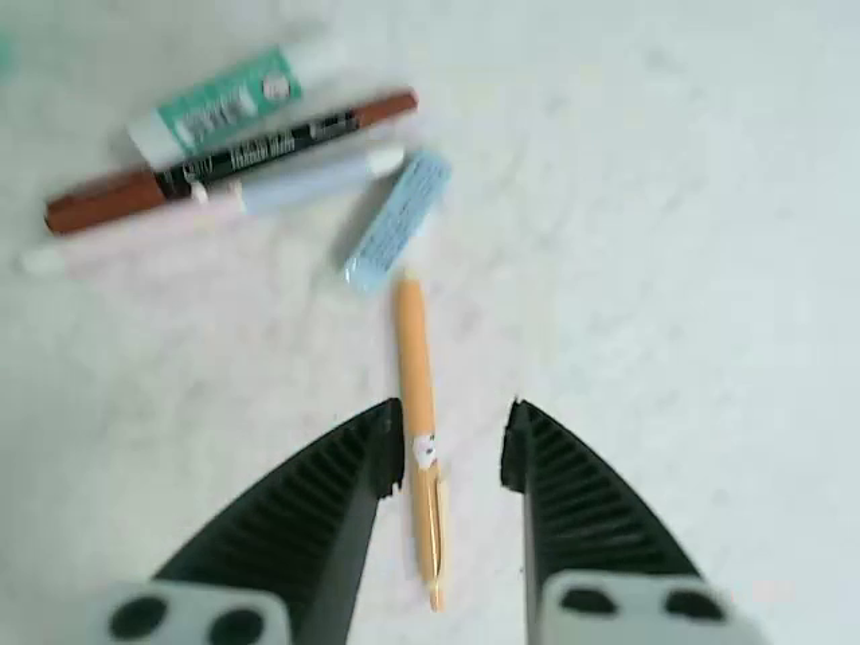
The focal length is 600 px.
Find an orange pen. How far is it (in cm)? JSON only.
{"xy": [414, 364], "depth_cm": 24.1}
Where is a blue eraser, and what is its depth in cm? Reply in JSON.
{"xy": [393, 222], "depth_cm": 22.6}
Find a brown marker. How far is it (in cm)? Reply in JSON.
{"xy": [230, 161], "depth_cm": 22.0}
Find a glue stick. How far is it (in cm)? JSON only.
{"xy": [222, 101], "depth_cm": 21.4}
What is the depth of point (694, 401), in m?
0.262
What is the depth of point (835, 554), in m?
0.276
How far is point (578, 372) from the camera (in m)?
0.254
